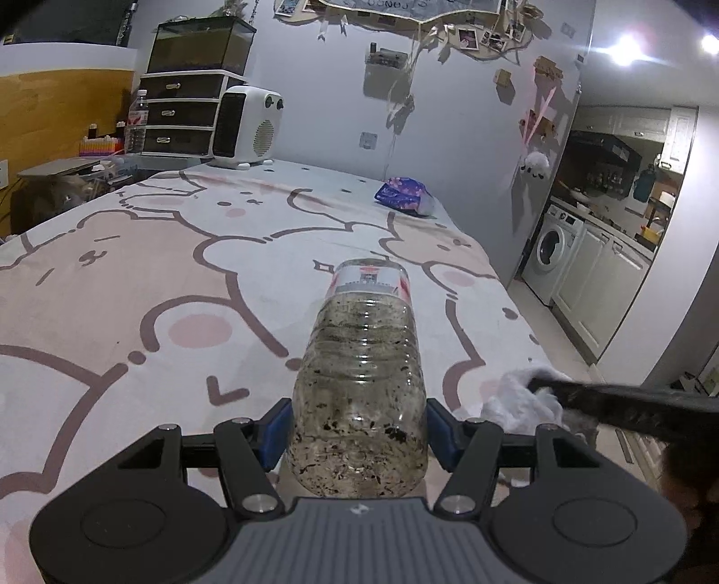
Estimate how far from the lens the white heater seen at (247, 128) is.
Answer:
about 0.723 m
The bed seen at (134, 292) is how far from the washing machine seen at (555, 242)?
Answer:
about 3.095 m
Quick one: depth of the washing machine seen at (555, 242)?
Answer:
about 2.546 m
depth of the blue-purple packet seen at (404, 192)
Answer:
about 0.708 m
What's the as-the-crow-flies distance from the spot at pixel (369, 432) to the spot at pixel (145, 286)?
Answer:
about 0.254 m
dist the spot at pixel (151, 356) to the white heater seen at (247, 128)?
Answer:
about 0.768 m
